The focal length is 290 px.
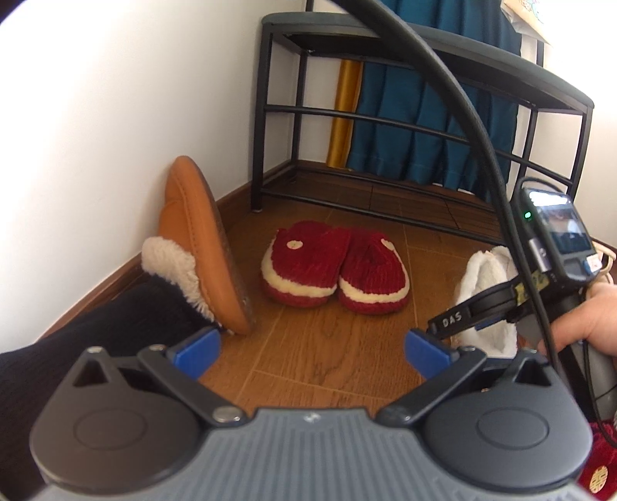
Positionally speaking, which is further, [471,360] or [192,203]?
[192,203]

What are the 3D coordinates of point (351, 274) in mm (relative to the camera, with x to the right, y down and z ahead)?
(61, 19, 429)

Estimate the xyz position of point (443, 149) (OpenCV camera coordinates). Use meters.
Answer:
(0.418, -0.354, 0.789)

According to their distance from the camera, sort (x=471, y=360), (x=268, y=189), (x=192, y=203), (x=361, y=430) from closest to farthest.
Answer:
(x=361, y=430), (x=471, y=360), (x=192, y=203), (x=268, y=189)

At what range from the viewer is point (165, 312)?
0.272 m

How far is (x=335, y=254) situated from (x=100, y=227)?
0.336m

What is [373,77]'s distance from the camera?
73.9 cm

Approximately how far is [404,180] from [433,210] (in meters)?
0.140

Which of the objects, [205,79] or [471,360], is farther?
[205,79]

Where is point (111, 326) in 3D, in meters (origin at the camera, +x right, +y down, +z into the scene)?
(-0.187, 0.061, 0.216)

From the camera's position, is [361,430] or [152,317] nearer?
[361,430]

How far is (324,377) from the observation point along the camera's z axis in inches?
12.11

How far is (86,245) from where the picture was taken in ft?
0.833

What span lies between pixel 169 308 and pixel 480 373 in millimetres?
289

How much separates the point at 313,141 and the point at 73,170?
81.6 cm

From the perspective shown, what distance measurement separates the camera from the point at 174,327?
272 mm

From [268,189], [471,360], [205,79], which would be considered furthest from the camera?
[268,189]

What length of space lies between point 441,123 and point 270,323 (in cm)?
79.3

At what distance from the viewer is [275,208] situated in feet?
2.395

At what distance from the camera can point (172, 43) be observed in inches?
10.96

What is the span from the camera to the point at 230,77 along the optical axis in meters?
0.456

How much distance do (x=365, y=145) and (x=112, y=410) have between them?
923mm

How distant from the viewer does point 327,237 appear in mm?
474
